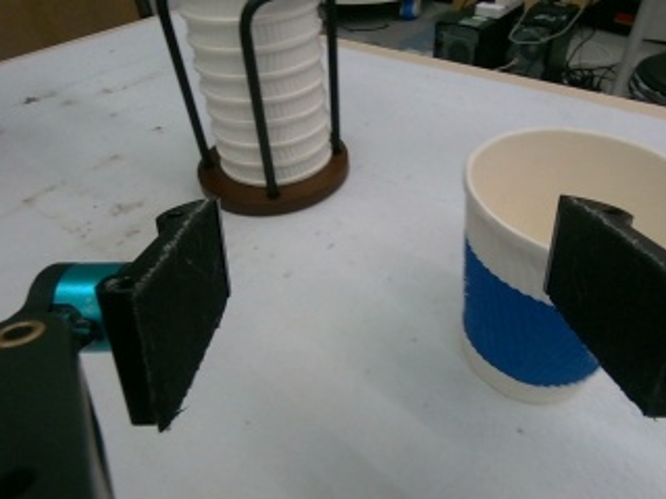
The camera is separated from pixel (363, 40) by 2515 mm.
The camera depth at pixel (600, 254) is 86 mm.
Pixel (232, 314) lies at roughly 233 mm from the camera.
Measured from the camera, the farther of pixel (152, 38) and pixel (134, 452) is pixel (152, 38).
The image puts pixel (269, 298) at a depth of 240 mm.
